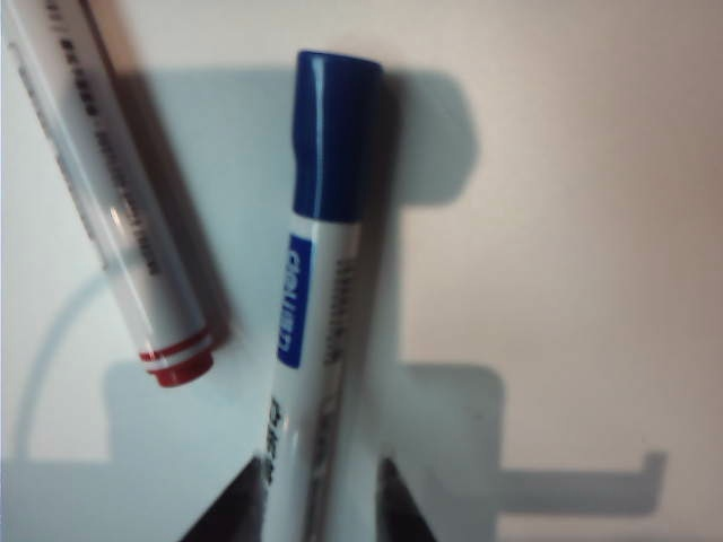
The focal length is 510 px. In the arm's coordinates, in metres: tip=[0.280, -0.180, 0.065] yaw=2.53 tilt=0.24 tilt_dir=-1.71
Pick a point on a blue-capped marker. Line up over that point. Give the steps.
Blue-capped marker: pixel (337, 85)
Where the gripper would land: (344, 403)
Gap right in the image ≈ -0.002 m
Gap up in the image ≈ 0.069 m
Image right, in the arm's axes = (cos(yaw), sin(yaw)) = (cos(2.53), sin(2.53)) = (-0.819, 0.574)
Image up, in the arm's axes = (-sin(yaw), cos(yaw)) = (-0.574, -0.819)
Move = gap right * image right + gap up * image up = -0.002 * (-0.819, 0.574) + 0.069 * (-0.574, -0.819) = (-0.038, -0.058) m
Goal = tip + move = (0.280, -0.180) + (-0.038, -0.058) = (0.242, -0.238) m
Distance to move = sqrt((-0.038)^2 + (-0.058)^2) = 0.069 m
Lined up to begin with (within 0.02 m)? 0.069 >= 0.02, so no
